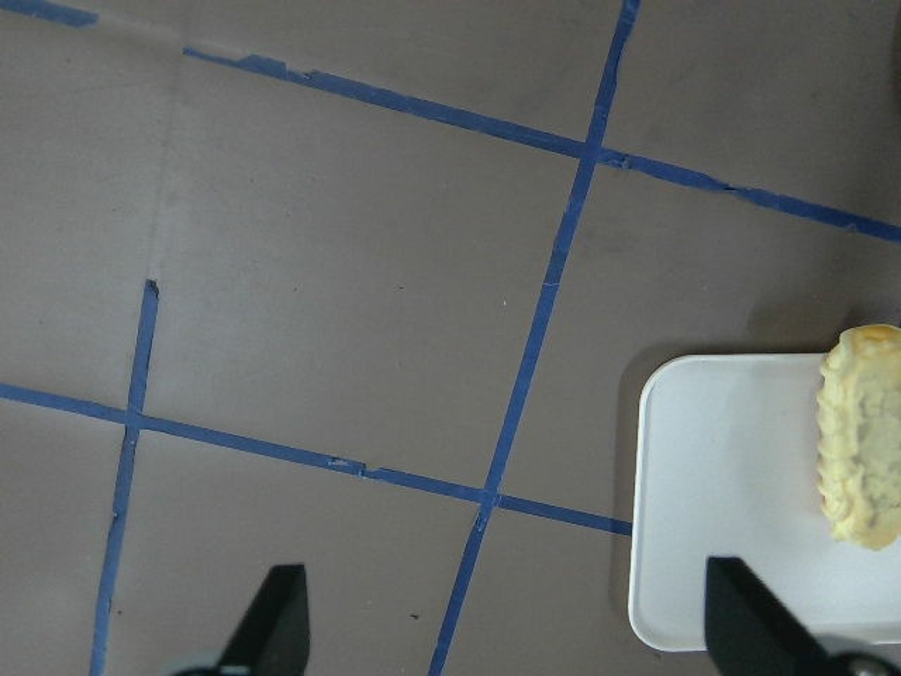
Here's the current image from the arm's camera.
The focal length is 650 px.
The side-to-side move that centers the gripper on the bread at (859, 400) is 23cm right.
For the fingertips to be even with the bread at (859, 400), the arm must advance 24cm.
